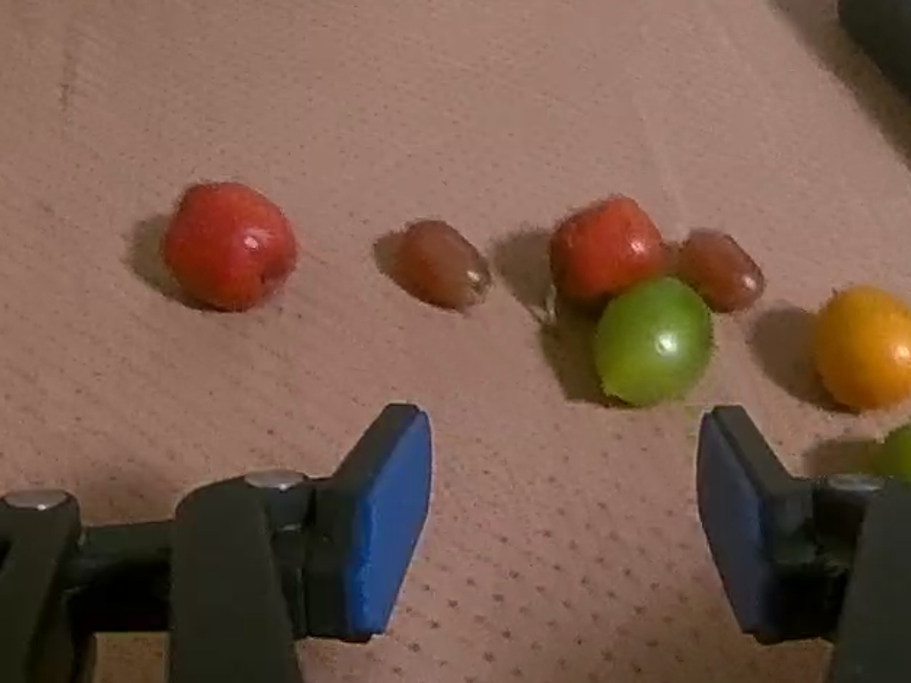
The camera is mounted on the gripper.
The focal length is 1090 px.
Let me know the depth of the green fruit located at (653, 340). In centimeters, please. -> It's 26.4 cm away.
gripper aperture needed for the green fruit located at (653, 340) (centimeters)? -> Around 3.2 cm, I'd say.
